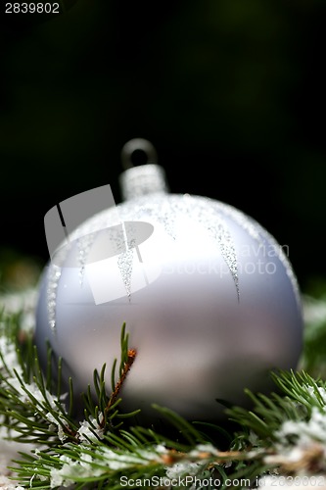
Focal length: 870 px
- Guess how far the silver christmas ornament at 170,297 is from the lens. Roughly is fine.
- 20 centimetres
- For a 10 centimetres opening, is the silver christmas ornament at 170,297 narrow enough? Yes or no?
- Yes
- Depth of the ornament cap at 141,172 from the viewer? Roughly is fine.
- 25 centimetres
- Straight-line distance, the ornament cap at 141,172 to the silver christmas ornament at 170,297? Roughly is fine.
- 6 centimetres
